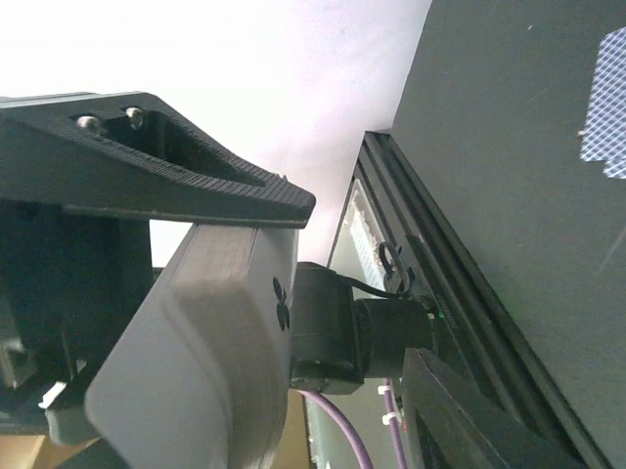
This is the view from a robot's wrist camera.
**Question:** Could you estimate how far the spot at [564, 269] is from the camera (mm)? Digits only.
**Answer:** 202

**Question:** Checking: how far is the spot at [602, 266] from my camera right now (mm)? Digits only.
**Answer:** 181

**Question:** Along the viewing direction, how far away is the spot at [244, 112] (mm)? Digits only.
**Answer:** 505

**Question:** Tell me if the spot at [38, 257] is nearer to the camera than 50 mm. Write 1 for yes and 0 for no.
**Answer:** 0

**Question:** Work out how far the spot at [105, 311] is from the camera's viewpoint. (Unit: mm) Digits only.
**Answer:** 136

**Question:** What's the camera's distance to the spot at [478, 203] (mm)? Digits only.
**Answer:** 279

